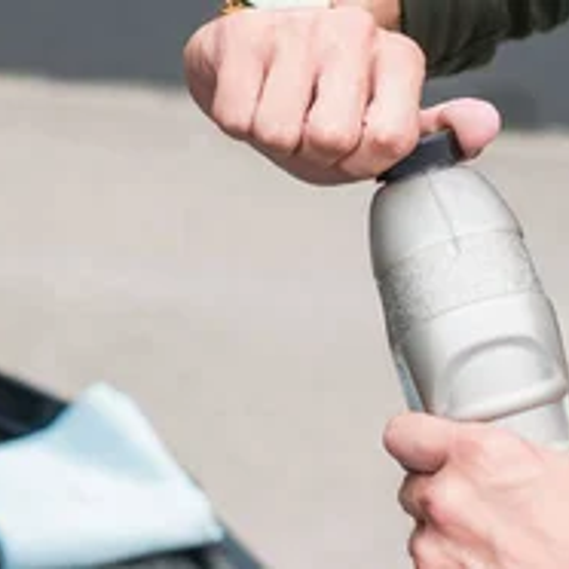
How wide is the gray plastic bottle at (x=466, y=301), so I know how far to open the claw?
A: 6.9 cm
B: 15.3 cm
C: 22.8 cm
D: 10.2 cm
Answer:
A
Checking: how far is the gray plastic bottle at (x=466, y=301) from my camera right now?
A: 55.6 cm
B: 212.6 cm
C: 108.7 cm
D: 415.6 cm
Answer:
C
